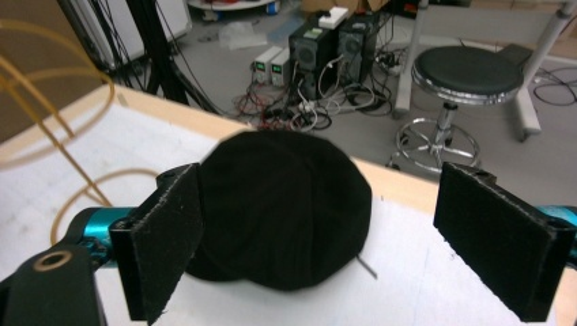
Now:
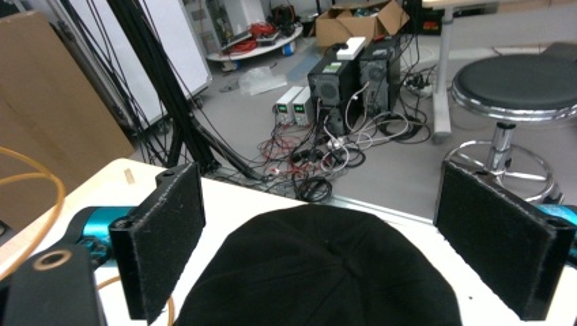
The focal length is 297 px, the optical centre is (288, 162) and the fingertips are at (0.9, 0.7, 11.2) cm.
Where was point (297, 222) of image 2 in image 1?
[272, 135]
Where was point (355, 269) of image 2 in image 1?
[310, 163]
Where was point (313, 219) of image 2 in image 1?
[284, 136]
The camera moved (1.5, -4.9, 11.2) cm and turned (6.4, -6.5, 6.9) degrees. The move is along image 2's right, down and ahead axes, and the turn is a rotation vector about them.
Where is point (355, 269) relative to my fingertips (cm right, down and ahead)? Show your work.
Match in image 1: (310, 163)
Lens distortion: small
Without the rotation = (310, 163) rotated by (-6.4, 6.5, -6.9) degrees = (346, 192)
Disparity in y = 192 - 269 = -77 px
Pixels from centre = 192 - 162 = 30 px
Depth = (focal length * move down - pixels from centre * move ahead) / disparity = (297 * (-4.9) - 30 * 11.2) / (-77) = (-1455.3 - 336) / (-77) = -1791.3 / (-77) = 23.3 cm
Right of the camera = (x - centre x) * depth / focal length = (355 - 288) * 23.3 / 297 = 5.3 cm
Down from the camera = (y - centre y) * depth / focal length = (269 - 162) * 23.3 / 297 = 8.4 cm
From the fingertips = (right, down, depth) - fingertips = (5.3, 8.4, 23.3) - (0.9, 0.7, 11.2) = (4.4, 7.7, 12.1) cm
Between the fingers? no
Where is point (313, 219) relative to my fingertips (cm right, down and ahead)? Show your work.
Match in image 1: (284, 136)
Lens distortion: small
Without the rotation = (284, 136) rotated by (-6.4, 6.5, -6.9) degrees = (317, 168)
Disparity in y = 168 - 219 = -51 px
Pixels from centre = 168 - 162 = 6 px
Depth = (focal length * move down - pixels from centre * move ahead) / disparity = (297 * (-4.9) - 6 * 11.2) / (-51) = (-1455.3 - 67.2) / (-51) = -1522.5 / (-51) = 29.9 cm
Right of the camera = (x - centre x) * depth / focal length = (313 - 288) * 29.9 / 297 = 2.5 cm
Down from the camera = (y - centre y) * depth / focal length = (219 - 162) * 29.9 / 297 = 5.7 cm
From the fingertips = (right, down, depth) - fingertips = (2.5, 5.7, 29.9) - (0.9, 0.7, 11.2) = (1.6, 5.0, 18.7) cm
Between the fingers? no
